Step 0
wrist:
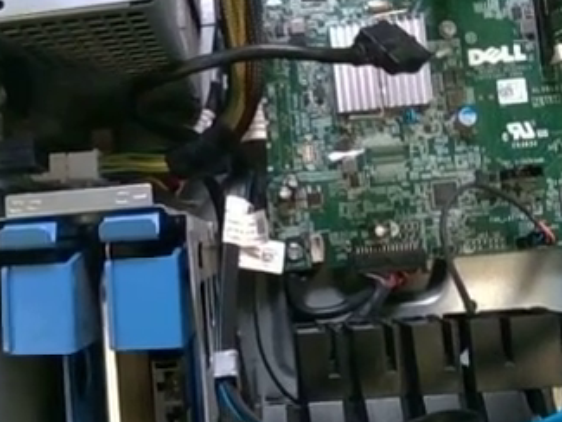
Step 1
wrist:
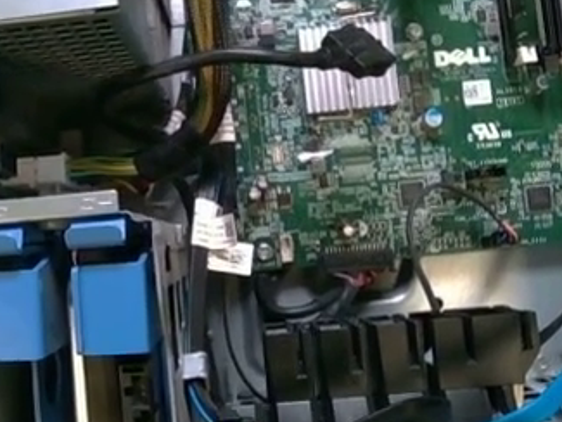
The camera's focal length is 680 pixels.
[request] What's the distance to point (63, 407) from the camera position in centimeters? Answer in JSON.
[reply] {"result_cm": 21.8}
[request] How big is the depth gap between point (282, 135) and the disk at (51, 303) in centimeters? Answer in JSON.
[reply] {"result_cm": 13.7}
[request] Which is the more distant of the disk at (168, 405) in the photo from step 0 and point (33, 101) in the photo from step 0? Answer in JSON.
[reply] {"result": "point (33, 101) in the photo from step 0"}
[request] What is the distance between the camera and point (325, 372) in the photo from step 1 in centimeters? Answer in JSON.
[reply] {"result_cm": 25.7}
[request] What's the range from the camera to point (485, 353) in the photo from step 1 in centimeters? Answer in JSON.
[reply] {"result_cm": 26.1}
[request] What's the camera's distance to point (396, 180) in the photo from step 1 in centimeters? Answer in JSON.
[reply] {"result_cm": 33.8}
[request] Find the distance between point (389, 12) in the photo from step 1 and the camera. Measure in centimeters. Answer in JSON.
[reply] {"result_cm": 34.1}
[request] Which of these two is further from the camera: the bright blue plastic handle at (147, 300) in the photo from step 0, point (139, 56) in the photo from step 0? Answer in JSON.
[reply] {"result": "point (139, 56) in the photo from step 0"}
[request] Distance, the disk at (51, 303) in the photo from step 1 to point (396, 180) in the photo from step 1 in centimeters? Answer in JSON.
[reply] {"result_cm": 19.1}
